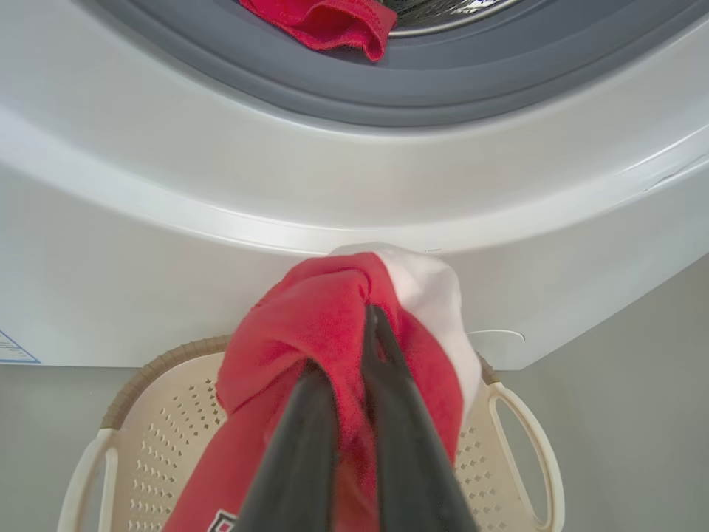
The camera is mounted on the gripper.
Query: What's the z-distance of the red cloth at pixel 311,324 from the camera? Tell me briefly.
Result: From the viewpoint of this photo, the red cloth at pixel 311,324 is 8.4 cm away.
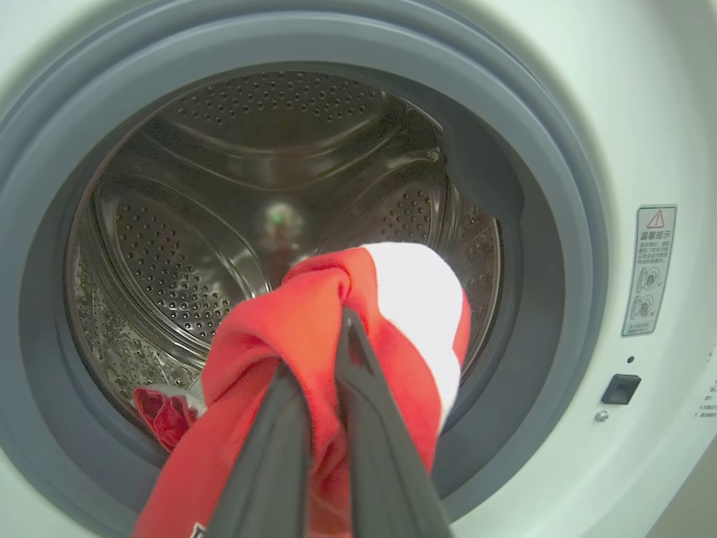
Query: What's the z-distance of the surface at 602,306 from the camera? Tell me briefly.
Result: From the viewpoint of this photo, the surface at 602,306 is 22.2 cm away.
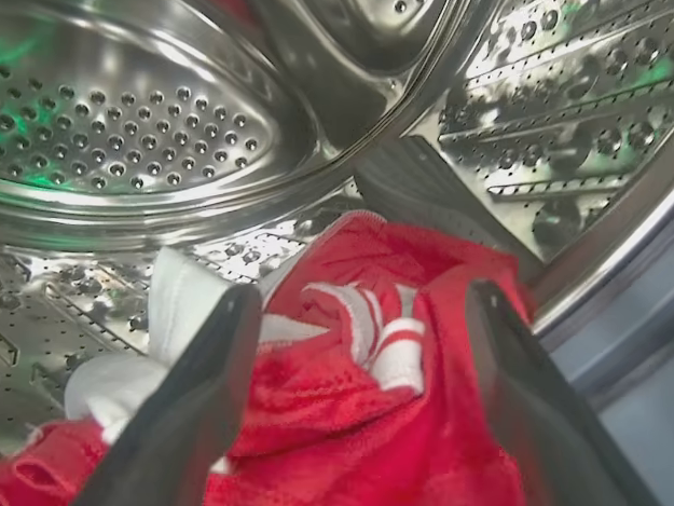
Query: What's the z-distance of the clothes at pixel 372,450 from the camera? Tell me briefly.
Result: From the viewpoint of this photo, the clothes at pixel 372,450 is 11.9 cm away.
